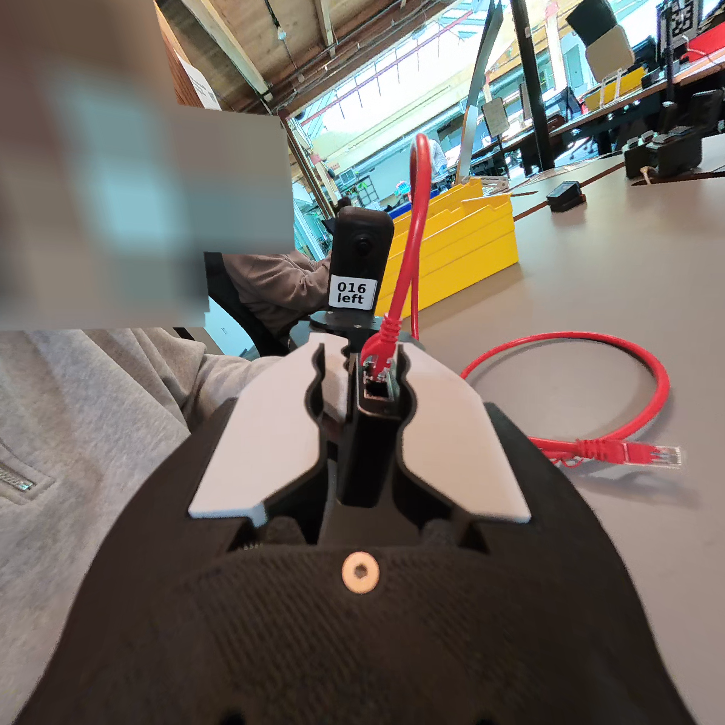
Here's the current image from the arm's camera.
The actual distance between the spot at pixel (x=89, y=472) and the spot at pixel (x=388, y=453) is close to 23 cm.
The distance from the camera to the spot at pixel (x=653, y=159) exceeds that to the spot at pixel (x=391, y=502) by 28 cm.
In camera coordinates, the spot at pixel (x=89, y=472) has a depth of 22 cm.
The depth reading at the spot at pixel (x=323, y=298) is 106 cm.
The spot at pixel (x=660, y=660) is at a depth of 5 cm.
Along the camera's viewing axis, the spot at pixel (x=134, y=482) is 24 cm out.
